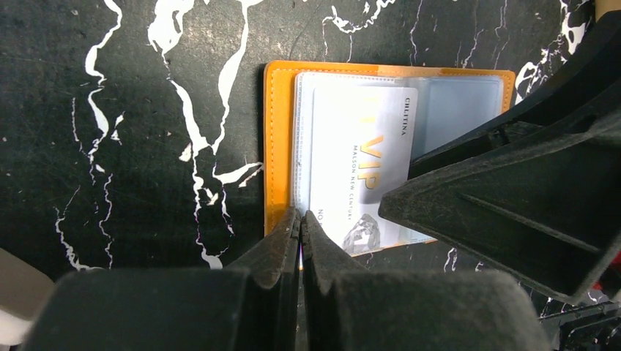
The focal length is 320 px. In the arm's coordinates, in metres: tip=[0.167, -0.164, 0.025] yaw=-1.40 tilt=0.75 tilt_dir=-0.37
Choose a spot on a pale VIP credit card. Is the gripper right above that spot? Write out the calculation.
Pale VIP credit card: at (363, 115)
Going straight down, the gripper lands at: (290, 209)
Error right in the image ≈ 0.030 m
Error up in the image ≈ 0.047 m
Image right, in the arm's axes = (cos(yaw), sin(yaw)) = (cos(-1.40), sin(-1.40)) = (0.170, -0.985)
Image up, in the arm's axes = (-sin(yaw), cos(yaw)) = (0.985, 0.170)
Move = error right × image right + error up × image up = 0.030 × (0.170, -0.985) + 0.047 × (0.985, 0.170) = (0.051, -0.022) m
Goal = tip + move = (0.167, -0.164) + (0.051, -0.022) = (0.218, -0.186) m
Distance to move = √(0.051² + (-0.022)²) = 0.056 m
Lined up (within 0.02 m)? 0.056 ≥ 0.02, so no
